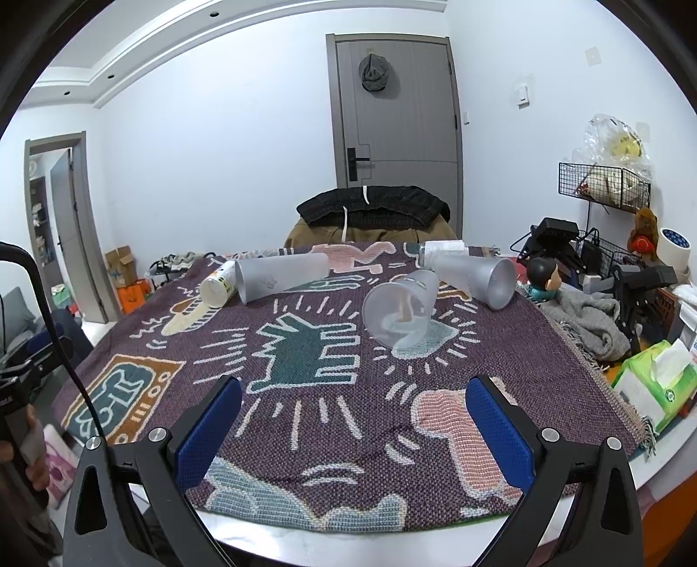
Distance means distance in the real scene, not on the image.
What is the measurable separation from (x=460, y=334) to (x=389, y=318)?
106 millimetres

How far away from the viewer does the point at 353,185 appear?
5.667 ft

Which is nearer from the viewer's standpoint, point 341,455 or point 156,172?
point 341,455

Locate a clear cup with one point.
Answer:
(401, 312)

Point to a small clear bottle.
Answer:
(442,251)

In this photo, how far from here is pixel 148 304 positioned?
0.449 m

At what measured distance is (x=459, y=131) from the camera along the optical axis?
1501mm

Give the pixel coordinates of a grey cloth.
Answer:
[584, 323]

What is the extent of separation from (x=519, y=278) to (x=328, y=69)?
182.7 centimetres

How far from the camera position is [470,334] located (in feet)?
1.135

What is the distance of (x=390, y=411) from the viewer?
0.244 m

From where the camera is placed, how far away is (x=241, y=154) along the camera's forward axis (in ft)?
5.326

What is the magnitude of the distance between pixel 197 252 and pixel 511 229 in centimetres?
223.6

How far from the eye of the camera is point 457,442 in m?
0.202

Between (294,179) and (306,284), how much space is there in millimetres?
1464

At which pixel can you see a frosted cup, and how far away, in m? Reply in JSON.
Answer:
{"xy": [281, 275], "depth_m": 0.492}

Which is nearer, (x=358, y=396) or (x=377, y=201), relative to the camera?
(x=358, y=396)

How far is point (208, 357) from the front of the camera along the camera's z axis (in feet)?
1.111

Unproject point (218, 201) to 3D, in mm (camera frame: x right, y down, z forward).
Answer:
(-1032, -757, 1778)

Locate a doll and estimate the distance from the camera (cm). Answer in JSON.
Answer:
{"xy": [543, 279], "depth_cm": 36.8}

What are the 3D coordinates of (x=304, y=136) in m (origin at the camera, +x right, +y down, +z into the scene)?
(-0.331, -1.119, 1.578)

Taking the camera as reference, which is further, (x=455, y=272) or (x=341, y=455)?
(x=455, y=272)

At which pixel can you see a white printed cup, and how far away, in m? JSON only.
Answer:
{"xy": [220, 284], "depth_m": 0.458}
